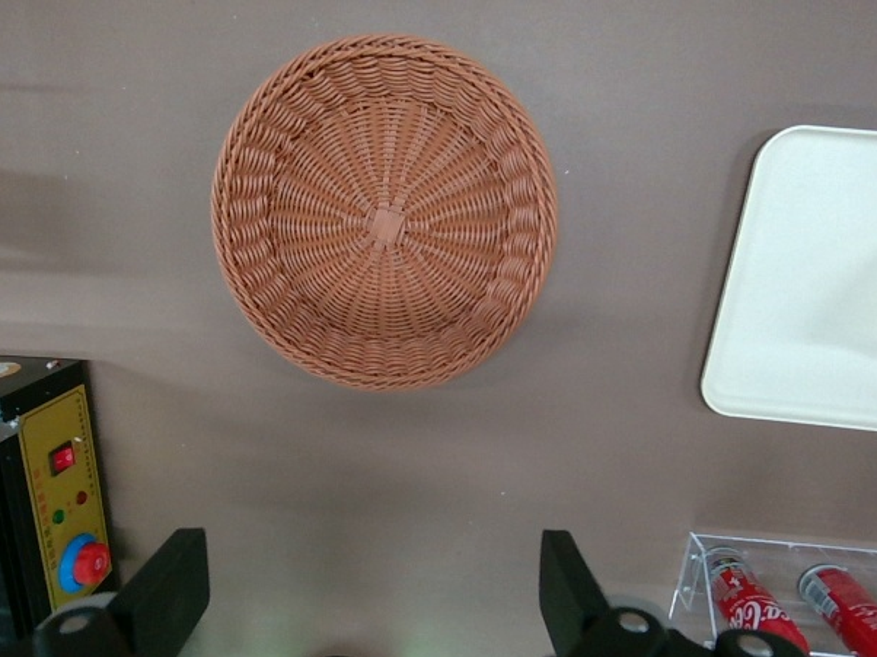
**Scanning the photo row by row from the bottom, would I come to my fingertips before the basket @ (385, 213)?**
yes

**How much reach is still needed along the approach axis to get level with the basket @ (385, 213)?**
roughly 37.9cm

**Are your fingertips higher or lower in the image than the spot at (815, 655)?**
higher

